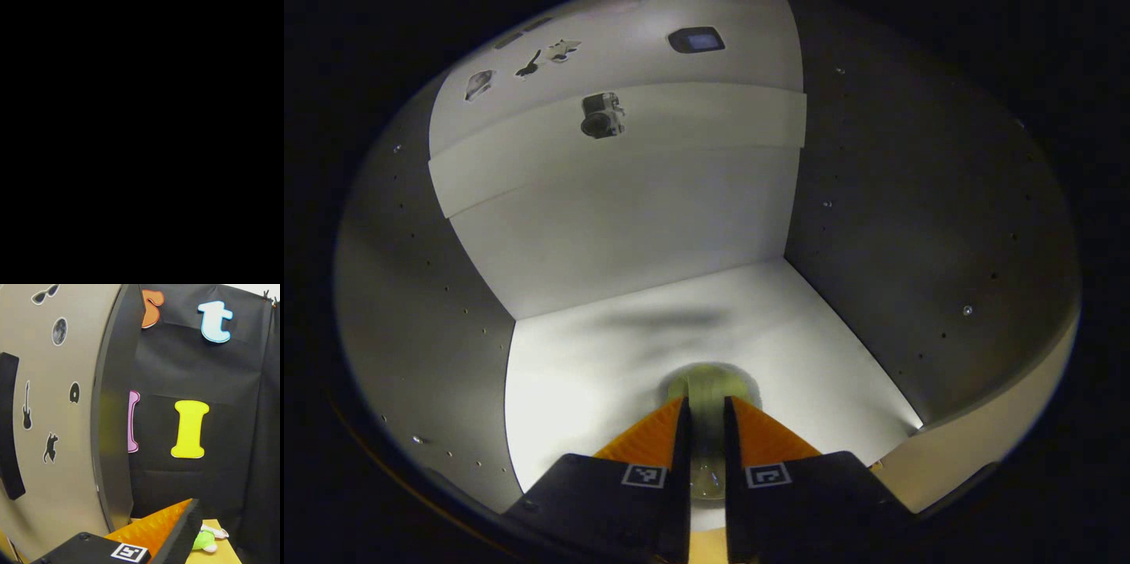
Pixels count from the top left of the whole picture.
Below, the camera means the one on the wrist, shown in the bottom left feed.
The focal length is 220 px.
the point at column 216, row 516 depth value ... 112.6 cm
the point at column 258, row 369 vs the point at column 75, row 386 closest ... the point at column 75, row 386
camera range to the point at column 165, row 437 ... 104.4 cm
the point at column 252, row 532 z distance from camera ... 101.7 cm
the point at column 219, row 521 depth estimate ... 113.6 cm
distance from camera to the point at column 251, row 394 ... 100.3 cm
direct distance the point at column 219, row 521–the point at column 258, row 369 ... 106.8 cm
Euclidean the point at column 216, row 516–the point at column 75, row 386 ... 115.1 cm
